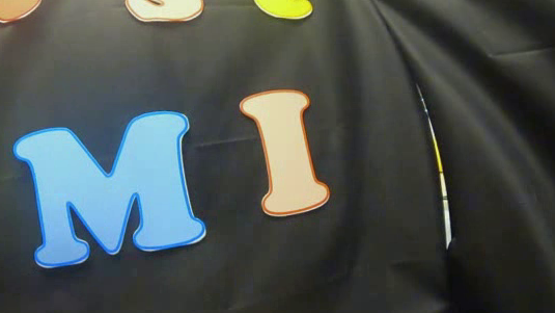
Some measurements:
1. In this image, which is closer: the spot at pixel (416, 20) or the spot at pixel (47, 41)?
The spot at pixel (47, 41)
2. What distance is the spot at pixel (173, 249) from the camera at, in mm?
Approximately 595 millimetres
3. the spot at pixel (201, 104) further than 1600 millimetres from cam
No
